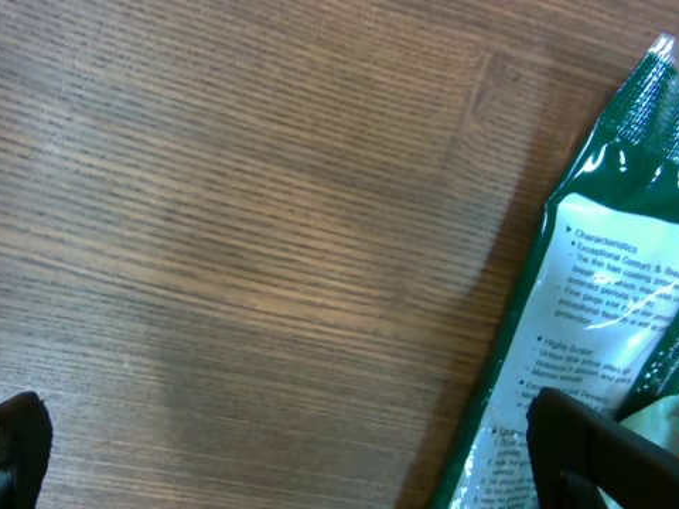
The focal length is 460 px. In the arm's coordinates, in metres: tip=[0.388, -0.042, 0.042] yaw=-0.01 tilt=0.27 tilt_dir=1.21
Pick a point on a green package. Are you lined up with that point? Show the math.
Green package: pixel (633, 238)
Where the gripper would land: (270, 329)
Gap right in the picture ~ 0.111 m
Gap up in the picture ~ 0.031 m
Picture right, in the arm's axes = (cos(yaw), sin(yaw)) = (cos(-0.01), sin(-0.01)) = (1.000, -0.010)
Picture up, in the arm's axes = (-sin(yaw), cos(yaw)) = (0.010, 1.000)
Move = gap right * picture right + gap up * picture up = 0.111 * (1.000, -0.010) + 0.031 * (0.010, 1.000) = (0.111, 0.030) m
Goal = tip + move = (0.388, -0.042) + (0.111, 0.030) = (0.499, -0.012) m
Distance to move = sqrt(0.111**2 + 0.030**2) = 0.115 m
Lined up (within 0.02 m)? 0.115 >= 0.02, so no
